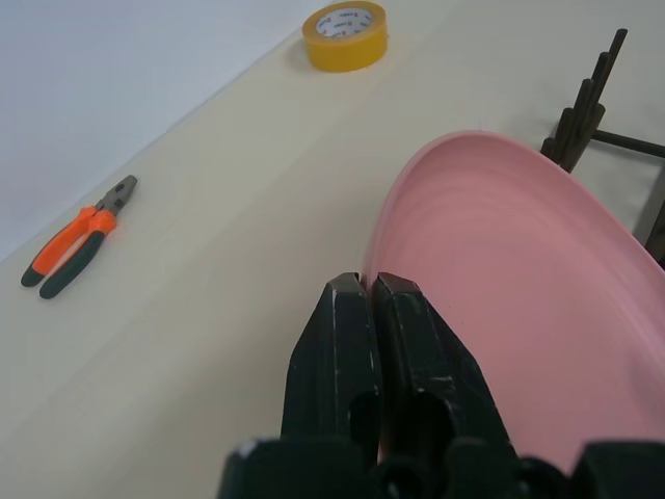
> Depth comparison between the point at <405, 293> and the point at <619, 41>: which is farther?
The point at <619, 41>
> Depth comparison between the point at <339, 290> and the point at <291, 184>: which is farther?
The point at <291, 184>
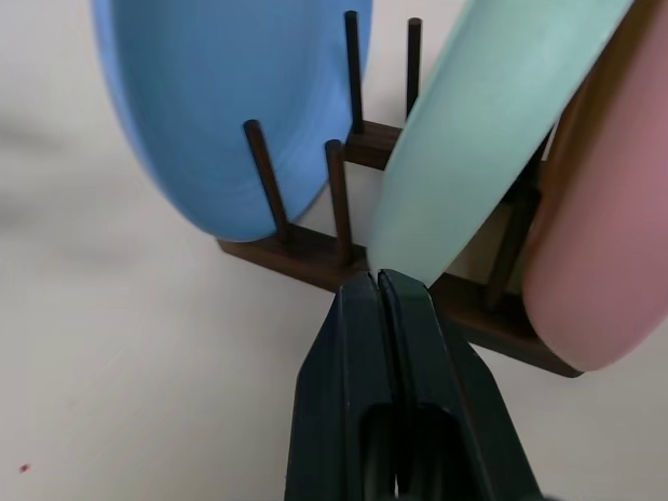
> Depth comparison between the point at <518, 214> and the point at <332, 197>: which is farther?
The point at <332, 197>
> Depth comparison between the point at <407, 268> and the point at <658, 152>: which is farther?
The point at <407, 268>
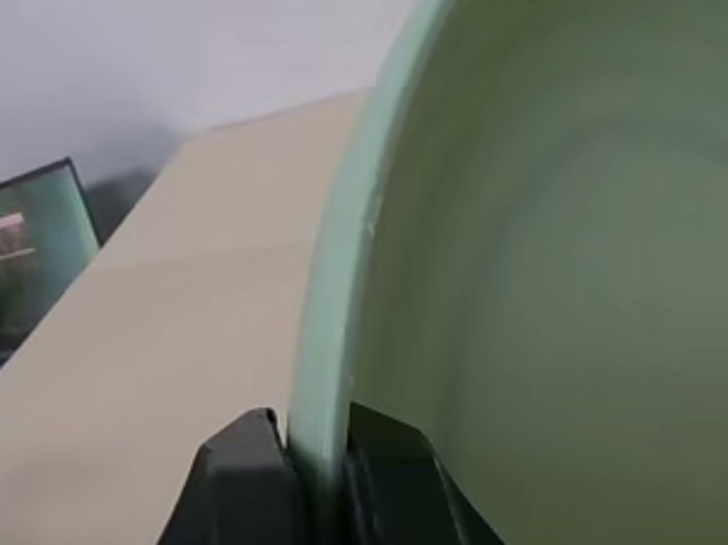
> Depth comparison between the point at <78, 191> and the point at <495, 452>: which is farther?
The point at <78, 191>
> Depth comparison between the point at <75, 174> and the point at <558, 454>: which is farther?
The point at <75, 174>
